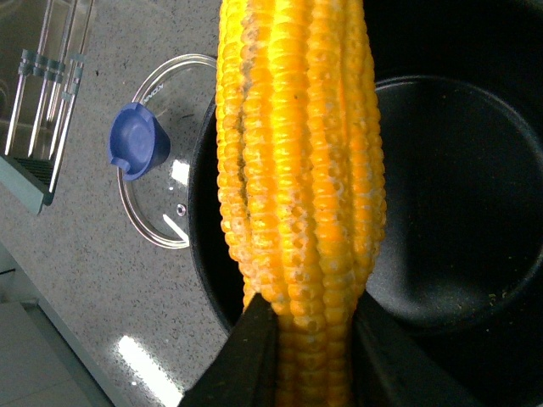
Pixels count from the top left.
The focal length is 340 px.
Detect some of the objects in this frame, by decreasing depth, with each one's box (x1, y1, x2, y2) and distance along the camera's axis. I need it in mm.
1. glass pot lid: [117, 54, 216, 249], 307 mm
2. blue plastic cup: [109, 103, 171, 181], 258 mm
3. black pot: [188, 0, 543, 407], 173 mm

